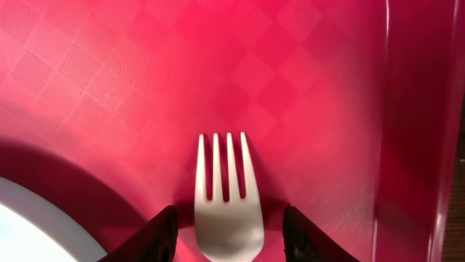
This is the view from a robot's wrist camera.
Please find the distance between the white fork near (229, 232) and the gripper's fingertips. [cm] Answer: Roughly 0.7 cm.
